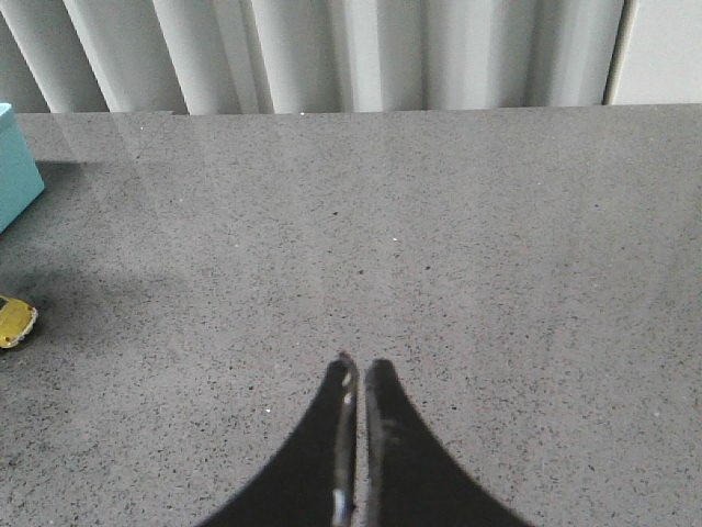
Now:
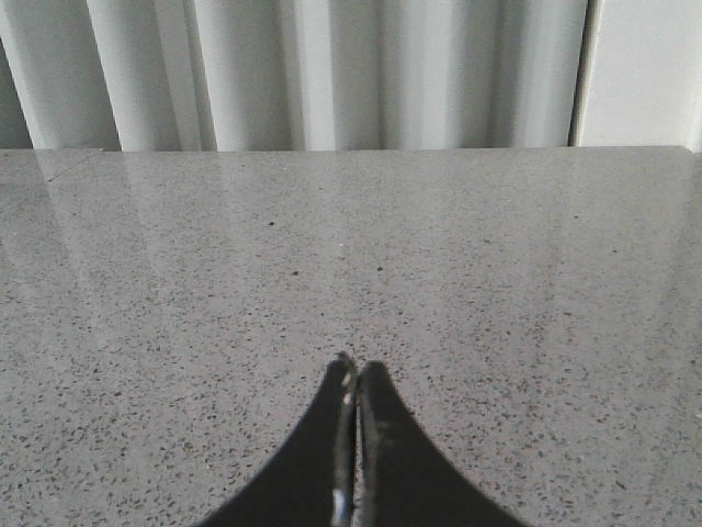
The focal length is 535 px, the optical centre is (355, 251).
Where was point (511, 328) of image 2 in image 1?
[529, 332]
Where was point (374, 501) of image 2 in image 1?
on the gripper
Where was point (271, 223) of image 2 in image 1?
[335, 213]
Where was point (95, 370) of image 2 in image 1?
[231, 367]
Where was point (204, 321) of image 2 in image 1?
[298, 321]
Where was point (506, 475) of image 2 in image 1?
[516, 459]
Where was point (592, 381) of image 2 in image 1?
[585, 383]
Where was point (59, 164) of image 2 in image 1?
[139, 133]
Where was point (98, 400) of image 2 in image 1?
[239, 393]
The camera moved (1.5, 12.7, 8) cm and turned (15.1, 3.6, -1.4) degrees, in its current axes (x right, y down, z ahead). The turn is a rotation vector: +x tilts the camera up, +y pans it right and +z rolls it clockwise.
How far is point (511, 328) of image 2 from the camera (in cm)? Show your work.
Match in image 1: (529, 332)
Lens distortion: small
Without the rotation = (529, 332) rotated by (-15.1, -3.6, 1.4) degrees = (501, 487)
Disparity in y = 487 - 328 = 159 px
Pixels from centre = 487 - 251 = 236 px
Depth = (focal length * move down - pixels from centre * move ahead) / disparity = (535 * 12.7 - 236 * 8) / 159 = (6794.5 - 1888) / 159 = 4906.5 / 159 = 30.9 cm
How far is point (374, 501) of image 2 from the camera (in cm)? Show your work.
Match in image 1: it moves with the camera, so can't triangulate
Depth by eye ~ 6.7 cm
